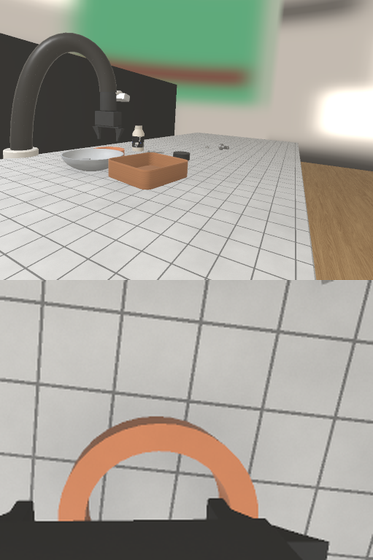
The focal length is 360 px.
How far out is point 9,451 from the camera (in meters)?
0.183

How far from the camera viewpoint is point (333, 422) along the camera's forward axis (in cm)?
21.6

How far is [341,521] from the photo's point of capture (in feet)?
0.745

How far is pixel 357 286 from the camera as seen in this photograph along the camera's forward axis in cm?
20.6

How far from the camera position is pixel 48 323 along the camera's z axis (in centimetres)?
17.8

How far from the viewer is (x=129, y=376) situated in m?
0.190
